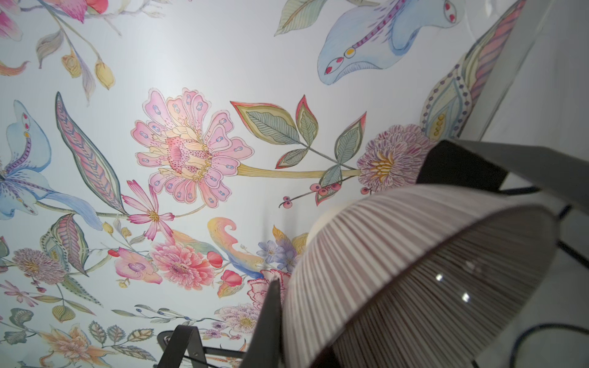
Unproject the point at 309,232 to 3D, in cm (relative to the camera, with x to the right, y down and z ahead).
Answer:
(3.4, 8.0, 30.9)

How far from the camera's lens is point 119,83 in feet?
0.730

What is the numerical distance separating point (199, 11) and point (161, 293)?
1.508 ft

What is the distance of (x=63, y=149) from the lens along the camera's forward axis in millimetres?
266

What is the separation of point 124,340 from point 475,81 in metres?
0.822

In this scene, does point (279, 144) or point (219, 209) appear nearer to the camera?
point (279, 144)

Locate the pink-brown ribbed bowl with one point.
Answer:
(414, 270)

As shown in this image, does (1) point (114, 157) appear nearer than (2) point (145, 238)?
Yes

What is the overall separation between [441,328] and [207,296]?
0.413 metres

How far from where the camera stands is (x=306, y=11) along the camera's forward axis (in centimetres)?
18.4

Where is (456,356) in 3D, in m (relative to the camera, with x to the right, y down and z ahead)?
(0.089, 0.089, 0.108)

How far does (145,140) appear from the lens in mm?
255

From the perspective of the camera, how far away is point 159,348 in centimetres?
53.1

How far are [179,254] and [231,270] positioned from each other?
0.091m

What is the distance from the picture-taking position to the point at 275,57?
20.3 cm

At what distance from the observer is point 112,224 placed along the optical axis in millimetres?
329

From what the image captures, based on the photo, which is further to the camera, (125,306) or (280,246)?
(125,306)

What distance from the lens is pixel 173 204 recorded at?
0.994 ft
